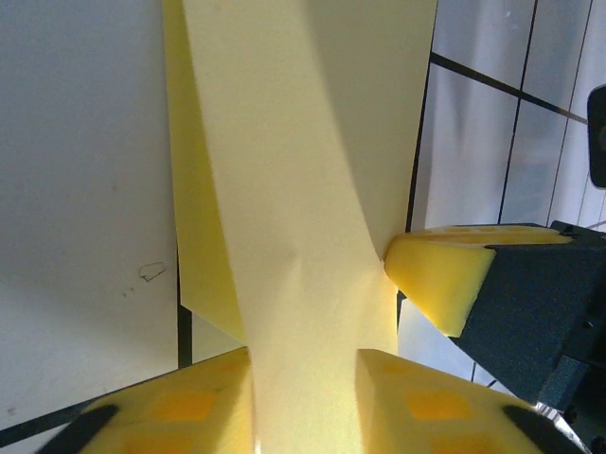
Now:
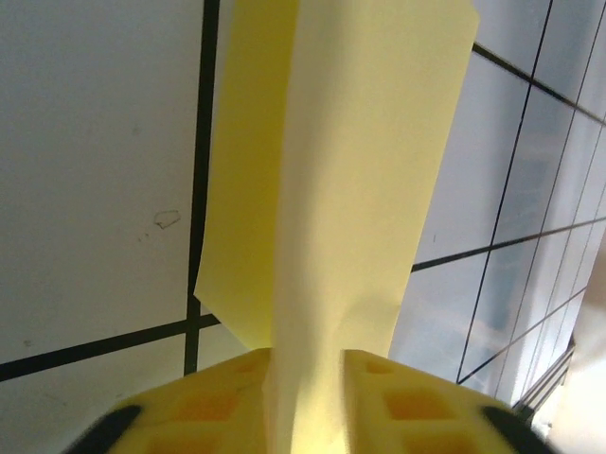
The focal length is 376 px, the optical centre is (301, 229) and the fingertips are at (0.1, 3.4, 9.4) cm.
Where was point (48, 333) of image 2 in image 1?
[34, 398]
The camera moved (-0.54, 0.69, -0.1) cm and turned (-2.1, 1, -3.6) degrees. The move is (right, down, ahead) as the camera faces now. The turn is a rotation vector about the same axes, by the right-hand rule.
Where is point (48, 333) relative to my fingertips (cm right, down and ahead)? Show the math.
In image 1: (34, 398)
Lens distortion: small
Without the rotation = (34, 398) rotated by (2.1, -1, 3.6) degrees = (18, 367)
Shift in y = 367 − 333 = 34 px
Pixels from centre = 367 − 229 = 138 px
Depth = (focal length × move down − pixels from centre × move ahead) / shift = (376 × 0.69 − 138 × (-0.1)) / 34 = (259.44 − (-13.8)) / 34 = 273.24 / 34 = 8.0 cm
Right of the camera = (x − centre x) × depth / focal length = (48 − 301) × 8.0 / 376 = -5.4 cm
Down from the camera = (y − centre y) × depth / focal length = (333 − 229) × 8.0 / 376 = 2.2 cm
Offset = (right, down, depth) − fingertips = (-5.4, 2.2, 8.0) − (0.1, 3.4, 9.4) = (-5.5, -1.2, -1.4) cm
Would closing now pinch that exact spot? no
